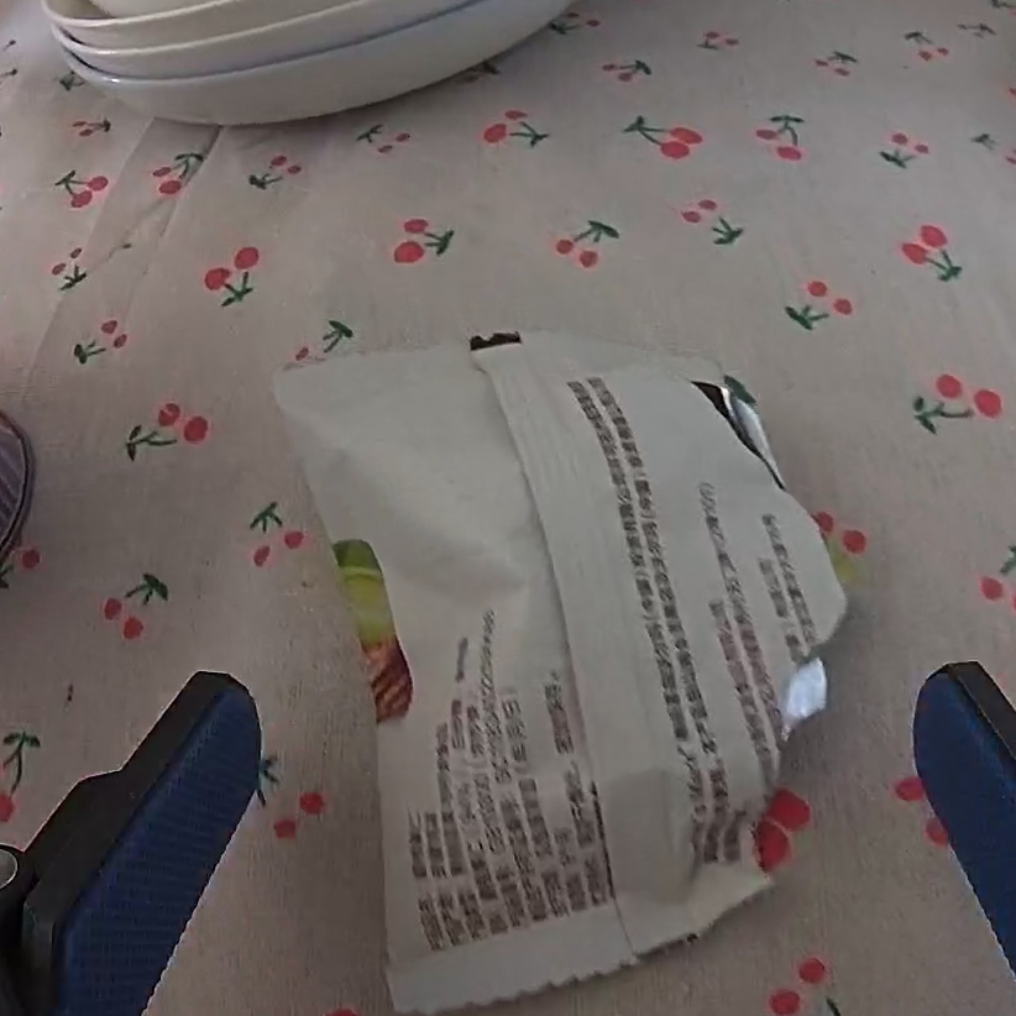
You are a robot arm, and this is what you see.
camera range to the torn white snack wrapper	11.6 cm
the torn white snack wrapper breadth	7.0 cm
